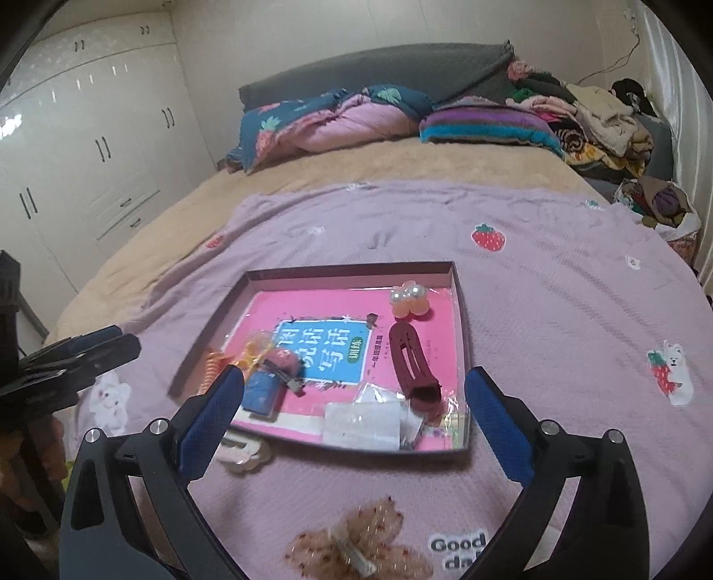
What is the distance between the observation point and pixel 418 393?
0.21 meters

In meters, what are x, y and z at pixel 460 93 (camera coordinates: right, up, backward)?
(0.722, 1.358, -1.396)

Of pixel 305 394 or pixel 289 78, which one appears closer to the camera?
pixel 305 394

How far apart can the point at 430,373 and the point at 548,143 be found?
1.16 m

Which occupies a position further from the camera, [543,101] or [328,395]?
[543,101]

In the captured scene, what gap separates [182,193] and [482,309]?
2.76 metres

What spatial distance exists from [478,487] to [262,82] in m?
2.56

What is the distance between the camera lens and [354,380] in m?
0.26

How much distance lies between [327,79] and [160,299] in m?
1.95

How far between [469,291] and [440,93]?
1807mm

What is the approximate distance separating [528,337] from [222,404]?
0.948 feet

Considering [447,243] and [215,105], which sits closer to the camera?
[447,243]

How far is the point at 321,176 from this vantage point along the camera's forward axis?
2.837 ft

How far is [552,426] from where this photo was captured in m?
0.06

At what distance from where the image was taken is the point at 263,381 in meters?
0.25

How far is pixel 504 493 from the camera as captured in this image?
14.8 centimetres

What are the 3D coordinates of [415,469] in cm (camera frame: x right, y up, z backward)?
(5.0, -14.3, -18.5)

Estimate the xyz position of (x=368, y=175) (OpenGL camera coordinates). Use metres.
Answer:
(0.042, 0.350, -0.761)

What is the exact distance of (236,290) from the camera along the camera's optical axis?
1.244 feet

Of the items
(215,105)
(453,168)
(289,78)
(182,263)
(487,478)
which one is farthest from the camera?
(215,105)

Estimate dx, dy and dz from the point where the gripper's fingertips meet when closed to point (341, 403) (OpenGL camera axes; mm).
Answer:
(-13, -59, -96)

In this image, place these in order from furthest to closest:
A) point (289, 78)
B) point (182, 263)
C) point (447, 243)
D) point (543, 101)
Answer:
point (289, 78)
point (543, 101)
point (182, 263)
point (447, 243)

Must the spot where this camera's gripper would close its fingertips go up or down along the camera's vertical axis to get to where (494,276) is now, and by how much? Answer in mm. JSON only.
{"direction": "up", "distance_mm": 59}

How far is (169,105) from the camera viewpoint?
67.16 inches

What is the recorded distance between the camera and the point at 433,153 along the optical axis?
857 millimetres

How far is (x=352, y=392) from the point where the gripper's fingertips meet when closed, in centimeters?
13.9

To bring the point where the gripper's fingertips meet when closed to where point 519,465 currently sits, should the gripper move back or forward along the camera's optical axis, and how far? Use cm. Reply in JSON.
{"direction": "back", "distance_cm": 7.0}
